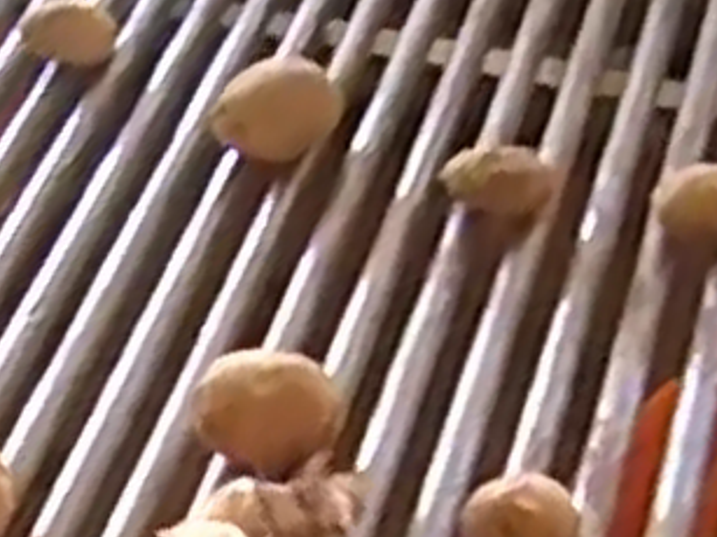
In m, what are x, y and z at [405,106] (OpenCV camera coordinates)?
(0.026, -0.092, 0.938)

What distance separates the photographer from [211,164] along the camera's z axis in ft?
2.959

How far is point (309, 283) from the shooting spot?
0.865 metres

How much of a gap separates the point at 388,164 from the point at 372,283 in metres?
0.088

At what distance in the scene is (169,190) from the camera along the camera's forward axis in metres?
0.900

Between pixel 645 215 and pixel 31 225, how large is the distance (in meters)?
0.335

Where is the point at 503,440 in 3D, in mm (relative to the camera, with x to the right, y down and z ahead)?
(67, 80, 771)

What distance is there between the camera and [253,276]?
863mm

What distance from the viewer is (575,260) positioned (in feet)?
2.825

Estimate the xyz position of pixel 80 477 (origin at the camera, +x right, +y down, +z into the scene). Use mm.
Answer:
(-134, 101, 780)

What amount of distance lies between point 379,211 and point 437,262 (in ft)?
0.193

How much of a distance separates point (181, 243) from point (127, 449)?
12.8 centimetres

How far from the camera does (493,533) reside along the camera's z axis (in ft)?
2.370

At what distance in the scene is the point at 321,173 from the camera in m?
0.907

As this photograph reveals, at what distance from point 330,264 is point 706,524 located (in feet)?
0.800

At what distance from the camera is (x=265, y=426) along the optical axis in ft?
2.473

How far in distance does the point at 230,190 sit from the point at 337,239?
0.065 m

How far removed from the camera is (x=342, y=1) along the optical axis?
3.458 feet
